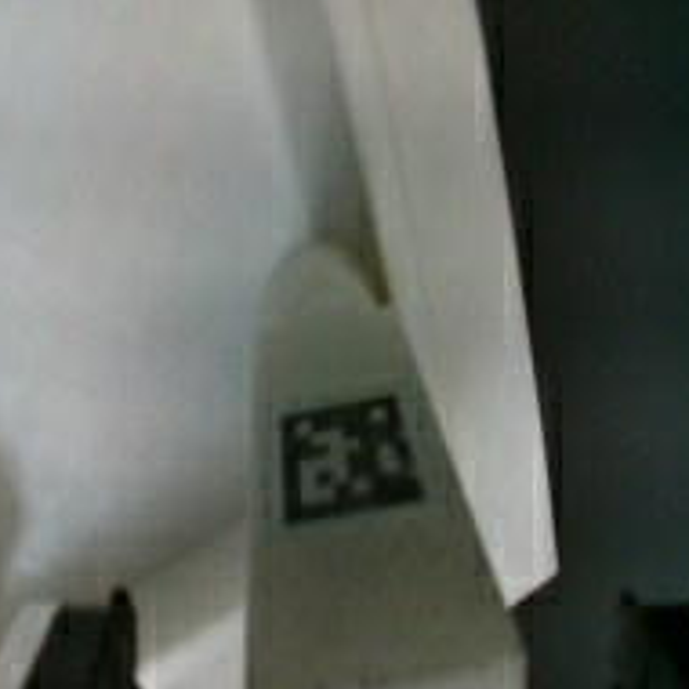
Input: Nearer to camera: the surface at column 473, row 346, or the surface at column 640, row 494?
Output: surface at column 473, row 346
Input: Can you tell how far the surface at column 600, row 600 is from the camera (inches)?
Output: 7.1
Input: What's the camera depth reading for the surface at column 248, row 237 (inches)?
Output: 5.6
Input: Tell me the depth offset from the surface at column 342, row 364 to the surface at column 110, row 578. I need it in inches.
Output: 1.6
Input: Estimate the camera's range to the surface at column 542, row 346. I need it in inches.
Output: 6.4
